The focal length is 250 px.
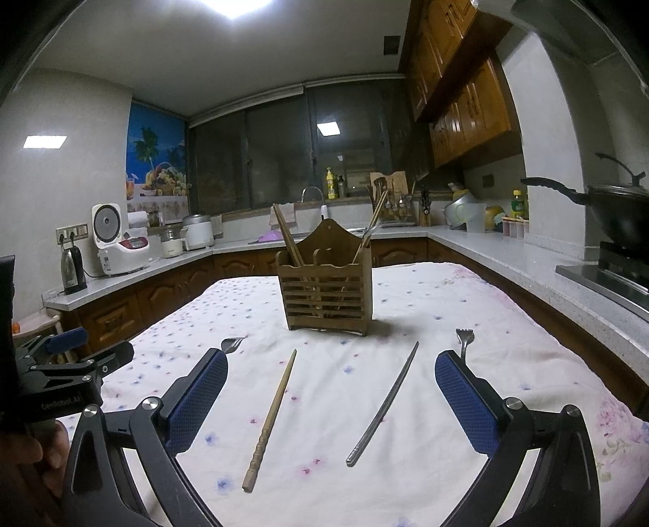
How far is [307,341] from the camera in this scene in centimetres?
38.5

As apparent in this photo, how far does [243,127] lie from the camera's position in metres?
2.038

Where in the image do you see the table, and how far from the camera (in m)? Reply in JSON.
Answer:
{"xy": [507, 324], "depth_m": 0.334}

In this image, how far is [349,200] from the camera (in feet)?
6.247

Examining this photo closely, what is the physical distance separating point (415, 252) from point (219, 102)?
2359mm

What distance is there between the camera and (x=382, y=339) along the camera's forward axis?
1.216 feet

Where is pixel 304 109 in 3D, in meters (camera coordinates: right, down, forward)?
(-0.234, -1.569, 1.933)

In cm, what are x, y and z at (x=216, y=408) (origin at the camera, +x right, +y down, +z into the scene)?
(-13.0, 14.9, 23.9)

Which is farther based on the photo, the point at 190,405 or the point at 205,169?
the point at 205,169

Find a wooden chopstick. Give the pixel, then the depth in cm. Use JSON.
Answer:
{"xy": [271, 420], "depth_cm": 22.3}

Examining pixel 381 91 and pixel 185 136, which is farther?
pixel 185 136

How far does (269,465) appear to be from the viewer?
0.546 ft

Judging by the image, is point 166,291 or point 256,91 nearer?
point 166,291

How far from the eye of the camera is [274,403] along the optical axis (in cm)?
24.8

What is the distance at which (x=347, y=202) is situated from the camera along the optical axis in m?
1.911

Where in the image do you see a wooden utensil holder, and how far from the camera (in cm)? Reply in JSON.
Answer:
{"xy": [327, 298], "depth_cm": 39.8}

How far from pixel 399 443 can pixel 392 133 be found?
7.357ft

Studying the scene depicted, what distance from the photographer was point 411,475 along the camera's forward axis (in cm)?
14.3

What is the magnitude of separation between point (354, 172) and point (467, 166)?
37.61 inches

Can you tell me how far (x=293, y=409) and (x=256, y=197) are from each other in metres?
2.242

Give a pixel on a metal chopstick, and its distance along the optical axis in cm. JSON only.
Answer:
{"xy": [383, 410], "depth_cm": 22.5}
